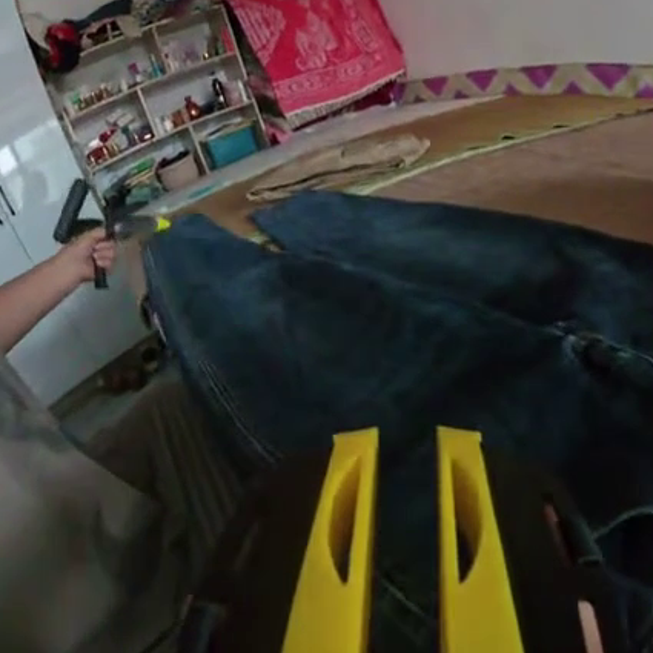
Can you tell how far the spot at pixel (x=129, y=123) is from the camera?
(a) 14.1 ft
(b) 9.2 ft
b
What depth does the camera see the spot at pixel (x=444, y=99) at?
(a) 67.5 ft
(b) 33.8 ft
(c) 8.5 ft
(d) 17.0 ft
c
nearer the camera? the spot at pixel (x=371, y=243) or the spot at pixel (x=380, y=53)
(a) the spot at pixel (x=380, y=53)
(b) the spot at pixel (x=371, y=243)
b
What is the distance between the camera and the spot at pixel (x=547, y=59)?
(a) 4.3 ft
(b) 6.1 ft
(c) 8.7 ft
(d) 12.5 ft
b
